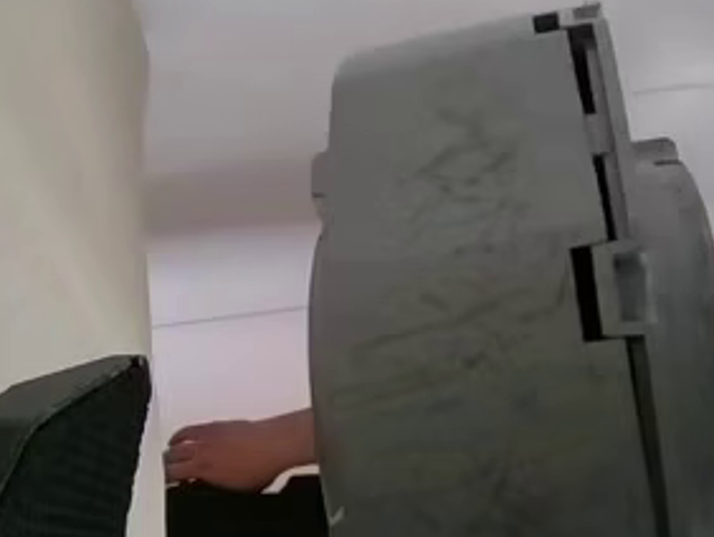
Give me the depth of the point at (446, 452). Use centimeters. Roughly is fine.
9

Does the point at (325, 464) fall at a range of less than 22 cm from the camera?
Yes

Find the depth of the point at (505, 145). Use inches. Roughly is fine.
4

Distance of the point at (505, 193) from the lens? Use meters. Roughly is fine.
0.09

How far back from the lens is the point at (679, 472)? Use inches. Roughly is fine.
3

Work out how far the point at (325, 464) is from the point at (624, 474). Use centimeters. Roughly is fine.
3

